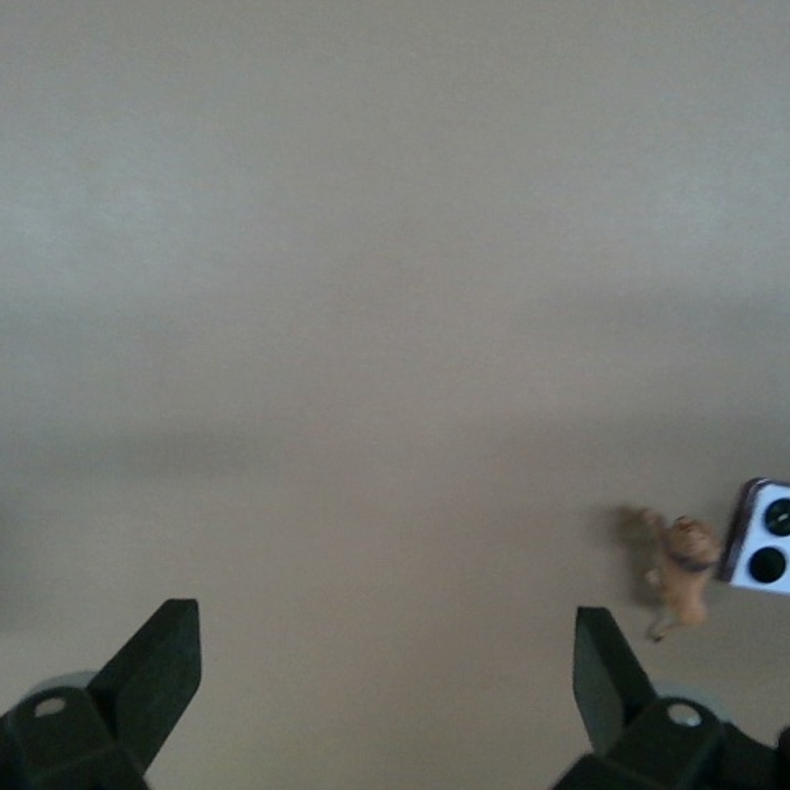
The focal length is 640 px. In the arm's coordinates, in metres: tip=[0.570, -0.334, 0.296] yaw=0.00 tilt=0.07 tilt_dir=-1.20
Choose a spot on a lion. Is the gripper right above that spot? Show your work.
Lion: pixel (682, 568)
Going straight down, the gripper lands at: (403, 421)
Error right in the image ≈ 0.189 m
Error up in the image ≈ -0.098 m
Image right, in the arm's axes = (cos(yaw), sin(yaw)) = (cos(0.00), sin(0.00)) = (1.000, 0.000)
Image up, in the arm's axes = (-sin(yaw), cos(yaw)) = (0.000, 1.000)
Move = error right · image right + error up · image up = 0.189 · (1.000, 0.000) + (-0.098) · (0.000, 1.000) = (0.189, -0.098) m
Goal = tip + move = (0.570, -0.334) + (0.189, -0.098) = (0.759, -0.432) m
Length of the move = √(0.189² + (-0.098)²) = 0.213 m
Lined up (within 0.02 m)? 0.213 ≥ 0.02, so no
